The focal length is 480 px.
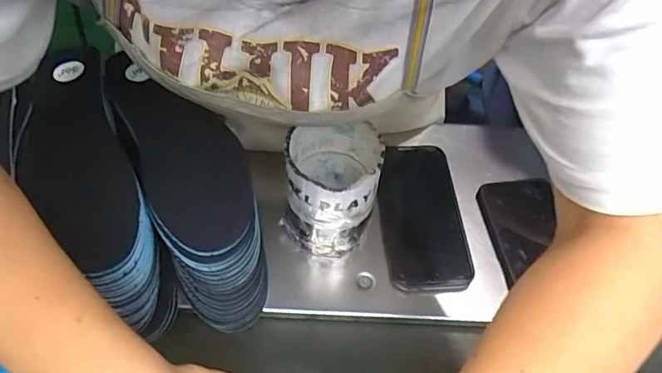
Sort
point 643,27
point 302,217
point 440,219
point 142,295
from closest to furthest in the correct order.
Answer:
point 643,27 < point 142,295 < point 302,217 < point 440,219

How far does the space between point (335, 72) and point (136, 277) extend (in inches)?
8.79

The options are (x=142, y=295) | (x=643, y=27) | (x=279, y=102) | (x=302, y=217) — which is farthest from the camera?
(x=302, y=217)

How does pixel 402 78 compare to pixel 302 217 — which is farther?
pixel 302 217

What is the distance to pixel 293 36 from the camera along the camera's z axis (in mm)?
269

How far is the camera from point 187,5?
25.1 cm

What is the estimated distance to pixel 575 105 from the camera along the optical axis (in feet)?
0.73

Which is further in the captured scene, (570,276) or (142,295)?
(142,295)

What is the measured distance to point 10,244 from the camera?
0.741ft

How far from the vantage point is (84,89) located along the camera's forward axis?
0.43 meters

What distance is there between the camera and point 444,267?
0.47 metres

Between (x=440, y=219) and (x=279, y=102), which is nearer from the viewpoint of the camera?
(x=279, y=102)

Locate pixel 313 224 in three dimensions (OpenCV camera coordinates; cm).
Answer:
(-1.5, 3.4, 42.9)

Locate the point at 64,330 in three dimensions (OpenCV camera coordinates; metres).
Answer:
(-0.129, 0.070, 0.234)

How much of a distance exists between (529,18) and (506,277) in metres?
0.29

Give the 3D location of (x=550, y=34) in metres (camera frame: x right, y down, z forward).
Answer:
(0.102, -0.071, 0.226)

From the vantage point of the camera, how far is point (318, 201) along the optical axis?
39.7cm

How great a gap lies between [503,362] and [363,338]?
9.65 inches

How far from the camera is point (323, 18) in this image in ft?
0.86

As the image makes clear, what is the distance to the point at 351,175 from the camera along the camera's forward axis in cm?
47.8

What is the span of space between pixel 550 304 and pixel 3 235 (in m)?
0.25

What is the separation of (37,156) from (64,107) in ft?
0.16
